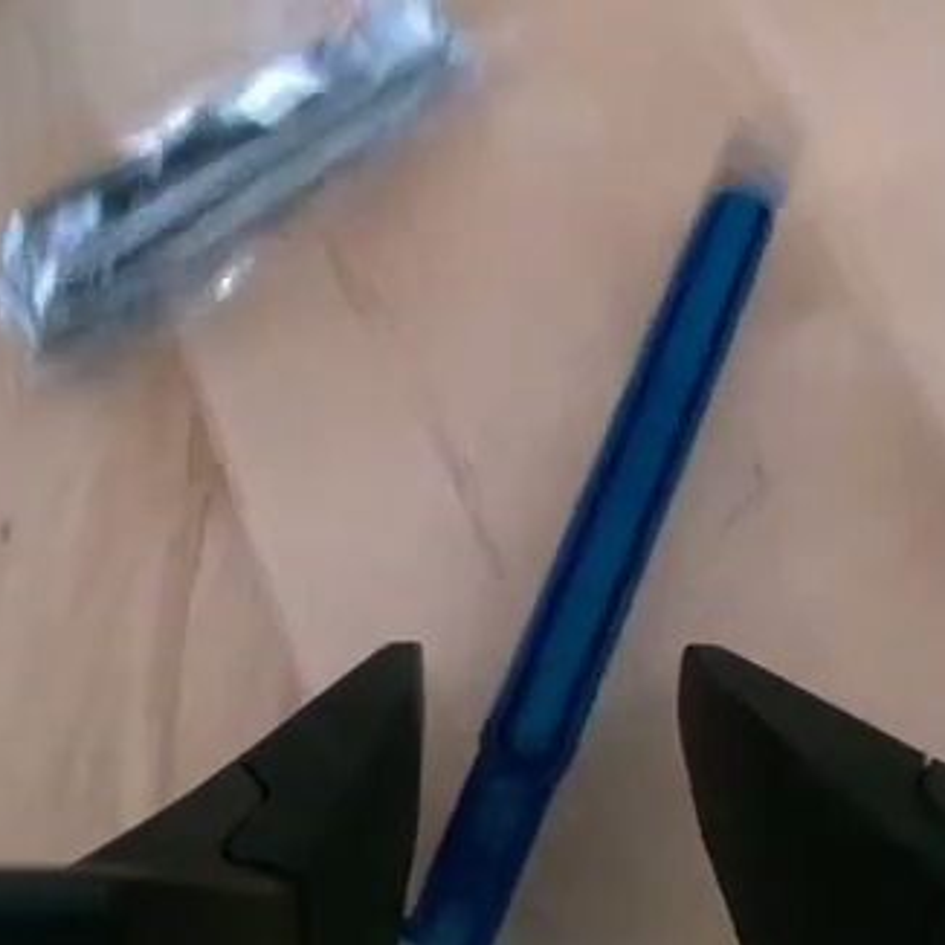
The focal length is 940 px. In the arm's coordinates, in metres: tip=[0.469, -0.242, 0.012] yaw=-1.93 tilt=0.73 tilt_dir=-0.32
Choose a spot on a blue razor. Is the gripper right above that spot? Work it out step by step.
Blue razor: pixel (615, 552)
Spot straight below the gripper: (558, 695)
Offset right in the image ≈ 0.007 m
Offset up in the image ≈ 0.018 m
Image right, in the arm's axes = (cos(yaw), sin(yaw)) = (cos(-1.93), sin(-1.93)) = (-0.352, -0.936)
Image up, in the arm's axes = (-sin(yaw), cos(yaw)) = (0.936, -0.352)
Move = offset right × image right + offset up × image up = 0.007 × (-0.352, -0.936) + 0.018 × (0.936, -0.352) = (0.014, -0.013) m
Goal = tip + move = (0.469, -0.242) + (0.014, -0.013) = (0.483, -0.255) m
Length of the move = √(0.014² + (-0.013)²) = 0.019 m
Lined up (within 0.02 m)? 0.019 < 0.02, so yes
